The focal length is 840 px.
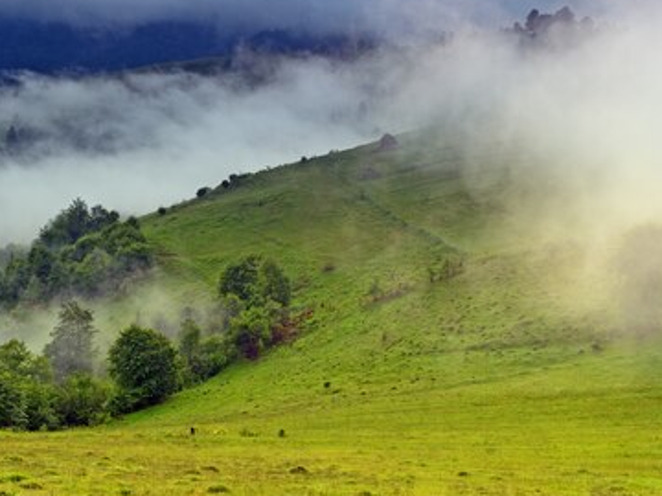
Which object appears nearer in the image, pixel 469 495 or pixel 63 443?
pixel 469 495

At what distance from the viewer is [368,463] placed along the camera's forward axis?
57508 mm

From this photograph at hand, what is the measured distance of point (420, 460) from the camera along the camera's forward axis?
200ft

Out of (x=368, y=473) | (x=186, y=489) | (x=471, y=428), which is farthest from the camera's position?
(x=471, y=428)

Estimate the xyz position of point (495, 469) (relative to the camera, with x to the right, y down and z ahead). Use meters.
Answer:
(10.81, 14.64, 56.58)

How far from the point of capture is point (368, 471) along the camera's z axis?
176 ft

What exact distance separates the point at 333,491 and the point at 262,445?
26.4m

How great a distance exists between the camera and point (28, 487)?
1607 inches

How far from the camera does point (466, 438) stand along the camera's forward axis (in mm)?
74063

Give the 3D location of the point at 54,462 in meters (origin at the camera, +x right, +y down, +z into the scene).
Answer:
(-17.29, 13.38, 51.40)

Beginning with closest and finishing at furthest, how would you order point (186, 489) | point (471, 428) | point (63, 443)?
1. point (186, 489)
2. point (63, 443)
3. point (471, 428)

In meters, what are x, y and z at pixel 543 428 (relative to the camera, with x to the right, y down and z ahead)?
(19.28, 16.52, 78.38)

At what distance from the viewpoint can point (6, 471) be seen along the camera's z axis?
45473 mm

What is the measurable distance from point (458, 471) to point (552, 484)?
21.6 ft

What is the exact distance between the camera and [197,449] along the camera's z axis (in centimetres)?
6653

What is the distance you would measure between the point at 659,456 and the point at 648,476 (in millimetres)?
8825

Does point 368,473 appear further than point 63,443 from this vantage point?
No

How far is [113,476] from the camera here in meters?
46.5

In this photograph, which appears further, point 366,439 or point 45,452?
point 366,439

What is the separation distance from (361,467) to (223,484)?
1291 centimetres

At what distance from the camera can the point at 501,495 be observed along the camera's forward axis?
4616 centimetres

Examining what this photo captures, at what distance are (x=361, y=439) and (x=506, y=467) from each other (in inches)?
748

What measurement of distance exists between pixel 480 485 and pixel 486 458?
13.8 meters
